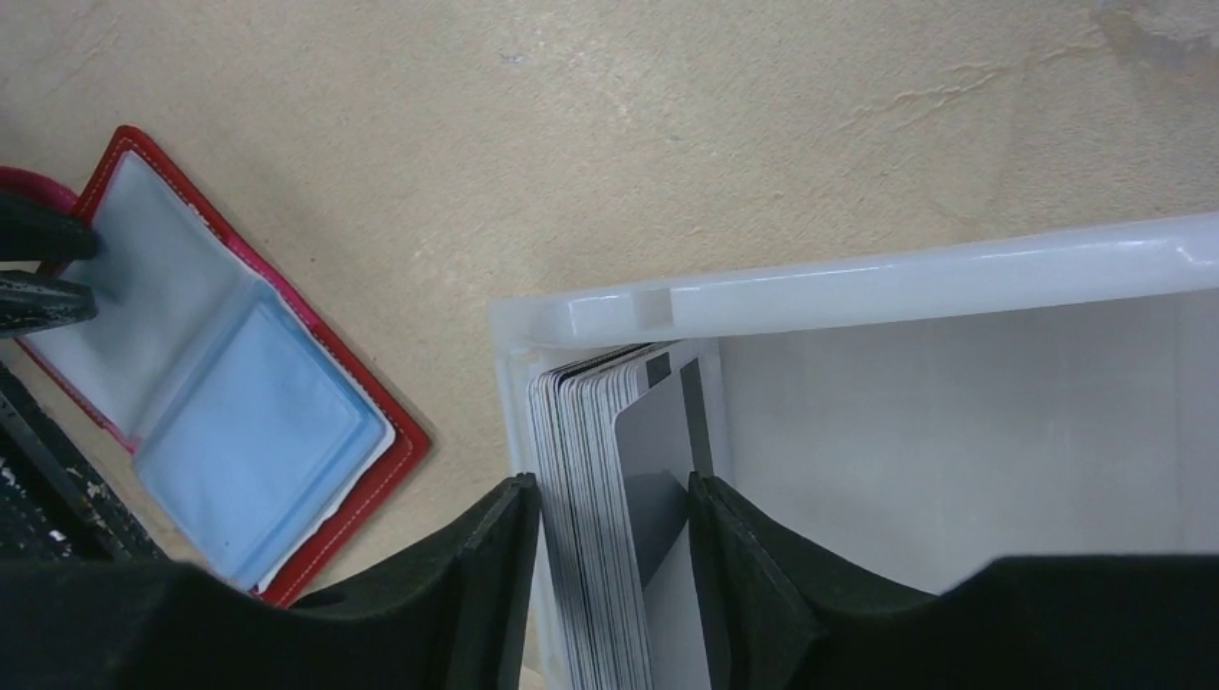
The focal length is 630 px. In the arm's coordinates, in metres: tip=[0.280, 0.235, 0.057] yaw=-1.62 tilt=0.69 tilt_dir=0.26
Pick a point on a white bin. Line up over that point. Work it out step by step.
White bin: pixel (971, 384)
Where the gripper would land: (613, 464)
Offset right in the image ~ 0.089 m
Offset up in the image ~ 0.014 m
Image right, in the arm's axes = (cos(yaw), sin(yaw)) = (cos(-1.62), sin(-1.62)) = (-0.049, -0.999)
Image up, in the arm's axes = (-sin(yaw), cos(yaw)) = (0.999, -0.049)
Move = offset right * image right + offset up * image up = 0.089 * (-0.049, -0.999) + 0.014 * (0.999, -0.049) = (0.010, -0.090) m
Target = tip + move = (0.280, 0.235) + (0.010, -0.090) = (0.290, 0.145) m
Length of the move = sqrt(0.010**2 + (-0.090)**2) = 0.091 m
Already lined up (within 0.02 m)? 0.091 >= 0.02, so no
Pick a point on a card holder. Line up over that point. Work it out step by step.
Card holder: pixel (268, 434)
Where the gripper would land: (613, 464)
Offset right in the image ~ -0.131 m
Offset up in the image ~ -0.013 m, ignoring height (the point only appears above the landing spot because of the viewpoint)
Image right, in the arm's axes = (cos(yaw), sin(yaw)) = (cos(-1.62), sin(-1.62)) = (-0.049, -0.999)
Image up, in the arm's axes = (-sin(yaw), cos(yaw)) = (0.999, -0.049)
Move = offset right * image right + offset up * image up = -0.131 * (-0.049, -0.999) + (-0.013) * (0.999, -0.049) = (-0.007, 0.132) m
Target = tip + move = (0.280, 0.235) + (-0.007, 0.132) = (0.273, 0.367) m
Length of the move = sqrt((-0.007)**2 + 0.132**2) = 0.132 m
Already lined up (within 0.02 m)? 0.132 >= 0.02, so no
